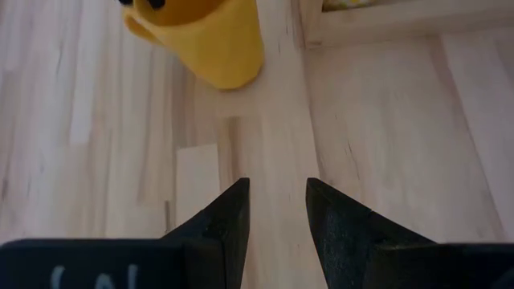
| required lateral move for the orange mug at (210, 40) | left |
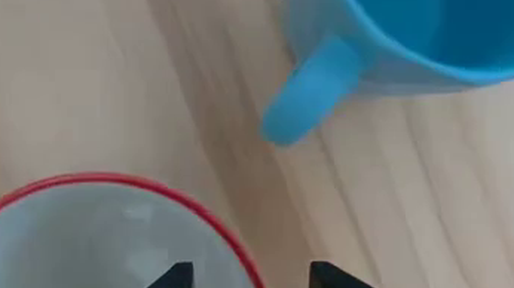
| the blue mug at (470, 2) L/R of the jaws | right |
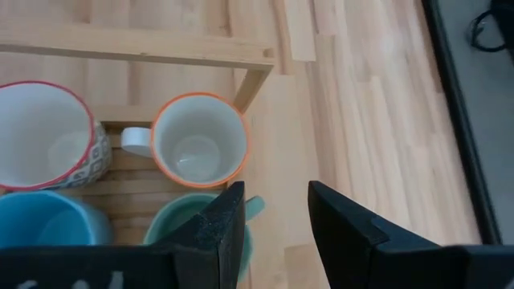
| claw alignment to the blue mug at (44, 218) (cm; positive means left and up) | (22.1, -10.2) |
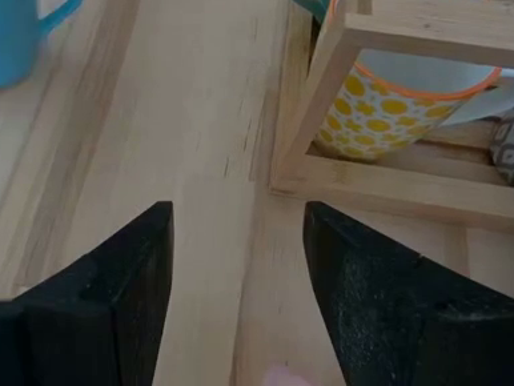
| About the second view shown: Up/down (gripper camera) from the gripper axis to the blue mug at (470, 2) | up |
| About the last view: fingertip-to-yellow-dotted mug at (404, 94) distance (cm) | 12.3 |
